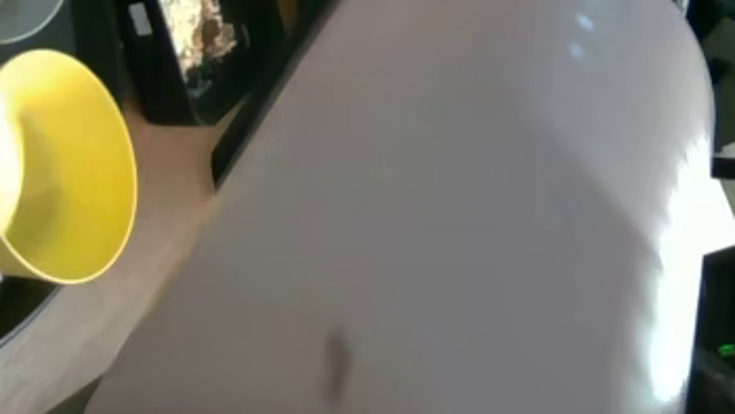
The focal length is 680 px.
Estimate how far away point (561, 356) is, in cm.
6.3
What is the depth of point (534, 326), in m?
0.063
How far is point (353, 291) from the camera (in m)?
0.064
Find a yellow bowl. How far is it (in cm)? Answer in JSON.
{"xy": [24, 160], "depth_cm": 37.9}
